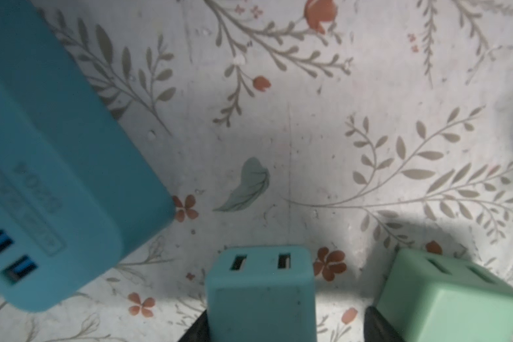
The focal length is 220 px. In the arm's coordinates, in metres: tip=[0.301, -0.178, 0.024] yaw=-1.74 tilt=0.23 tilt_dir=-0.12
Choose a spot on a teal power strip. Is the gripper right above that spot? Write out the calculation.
Teal power strip: at (72, 201)
Going straight down, the gripper lands at: (287, 322)
Error right in the image ≈ -0.062 m
Error up in the image ≈ 0.054 m
Image right, in the arm's axes = (cos(yaw), sin(yaw)) = (cos(-1.74), sin(-1.74)) = (-0.168, -0.986)
Image up, in the arm's axes = (-sin(yaw), cos(yaw)) = (0.986, -0.168)
Move = error right × image right + error up × image up = -0.062 × (-0.168, -0.986) + 0.054 × (0.986, -0.168) = (0.064, 0.052) m
New position = tip + move = (0.301, -0.178) + (0.064, 0.052) = (0.365, -0.126) m
Distance to move = √(0.064² + 0.052²) = 0.082 m
Lined up (within 0.02 m)? 0.082 ≥ 0.02, so no
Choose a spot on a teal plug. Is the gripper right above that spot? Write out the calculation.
Teal plug: at (259, 280)
Going straight down, the gripper lands at: (287, 322)
Error right in the image ≈ -0.010 m
Error up in the image ≈ 0.027 m
Image right, in the arm's axes = (cos(yaw), sin(yaw)) = (cos(-1.74), sin(-1.74)) = (-0.168, -0.986)
Image up, in the arm's axes = (-sin(yaw), cos(yaw)) = (0.986, -0.168)
Move = error right × image right + error up × image up = -0.010 × (-0.168, -0.986) + 0.027 × (0.986, -0.168) = (0.028, 0.005) m
New position = tip + move = (0.301, -0.178) + (0.028, 0.005) = (0.329, -0.173) m
Distance to move = √(0.028² + 0.005²) = 0.028 m
Lined up (within 0.02 m)? 0.028 ≥ 0.02, so no
